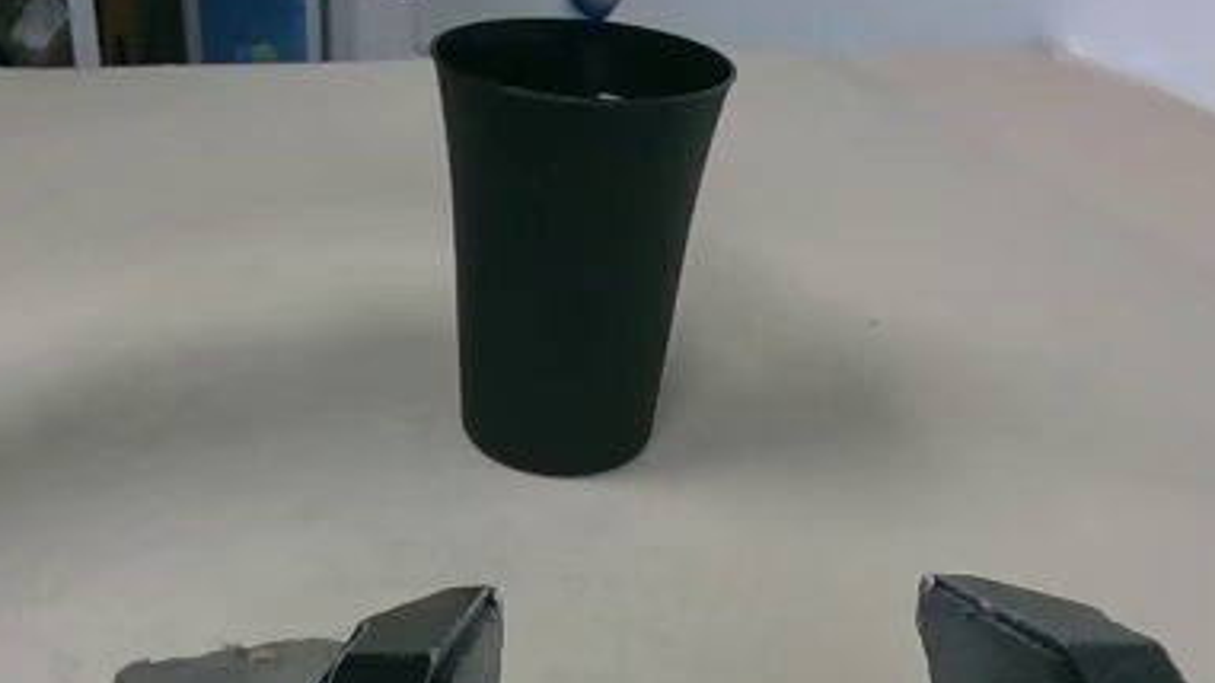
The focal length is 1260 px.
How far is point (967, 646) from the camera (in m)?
0.09
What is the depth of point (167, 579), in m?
0.30
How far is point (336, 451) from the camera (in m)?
0.35
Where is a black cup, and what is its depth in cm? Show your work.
Pixel: (601, 221)
Edges: (585, 23), (585, 473)
Apparent span = 473 - 23 = 450 px
Real span: about 12.3 cm
Depth = focal length * real span / apparent span = 1260 * 12.3 / 450 = 34.4 cm
